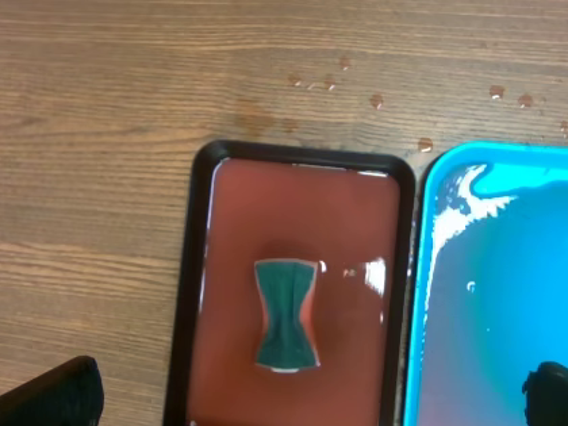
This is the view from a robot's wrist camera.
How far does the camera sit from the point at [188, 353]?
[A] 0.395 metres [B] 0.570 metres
[A]
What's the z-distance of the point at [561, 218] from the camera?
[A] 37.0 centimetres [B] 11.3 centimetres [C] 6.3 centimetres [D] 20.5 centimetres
[A]
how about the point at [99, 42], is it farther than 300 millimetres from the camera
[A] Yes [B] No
[A]
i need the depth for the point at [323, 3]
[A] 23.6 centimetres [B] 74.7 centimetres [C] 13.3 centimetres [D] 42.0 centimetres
[D]
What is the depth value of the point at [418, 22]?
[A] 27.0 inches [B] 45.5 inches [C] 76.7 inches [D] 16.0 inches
[D]
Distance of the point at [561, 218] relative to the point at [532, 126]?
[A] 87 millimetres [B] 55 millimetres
[A]
